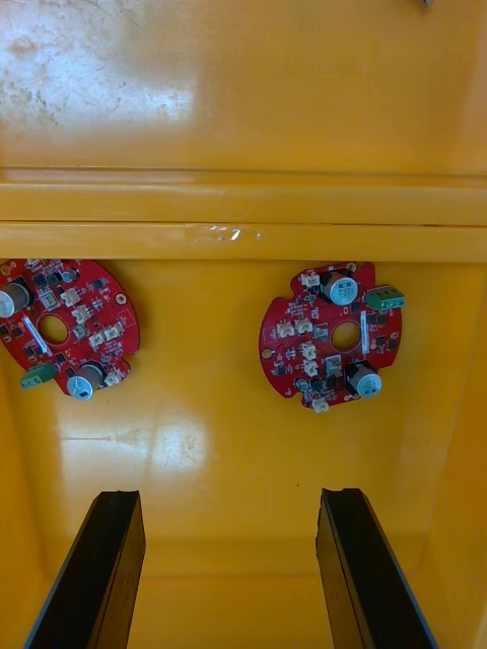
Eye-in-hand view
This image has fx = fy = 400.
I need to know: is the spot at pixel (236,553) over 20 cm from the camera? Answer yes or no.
Yes.
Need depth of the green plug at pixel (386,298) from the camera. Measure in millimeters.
224 mm.
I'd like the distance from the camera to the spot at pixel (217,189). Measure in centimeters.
16 cm.
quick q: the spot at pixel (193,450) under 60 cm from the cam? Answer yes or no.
Yes.
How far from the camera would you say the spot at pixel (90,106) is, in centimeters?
20 cm.
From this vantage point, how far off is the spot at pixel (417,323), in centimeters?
25 cm.
